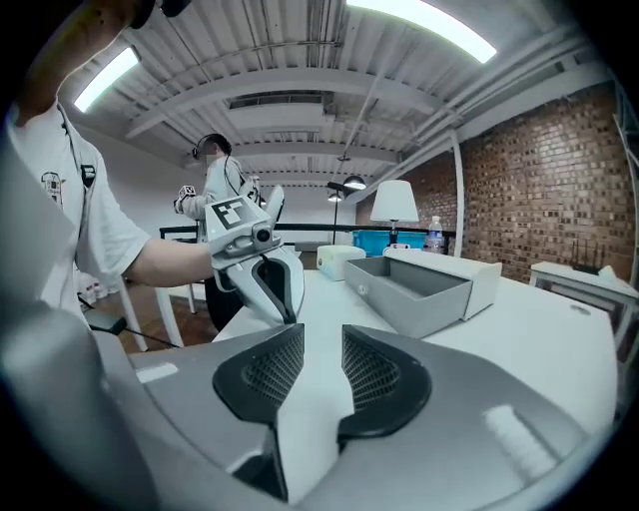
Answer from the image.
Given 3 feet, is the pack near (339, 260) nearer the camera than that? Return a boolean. true
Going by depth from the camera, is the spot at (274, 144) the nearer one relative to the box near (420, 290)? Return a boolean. false
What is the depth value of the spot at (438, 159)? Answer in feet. 6.7 feet
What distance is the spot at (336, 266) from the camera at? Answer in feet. 1.3 feet
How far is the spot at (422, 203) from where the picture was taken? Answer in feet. 8.7 feet
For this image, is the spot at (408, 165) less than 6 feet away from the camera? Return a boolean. false
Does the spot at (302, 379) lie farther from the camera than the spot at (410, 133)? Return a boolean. false
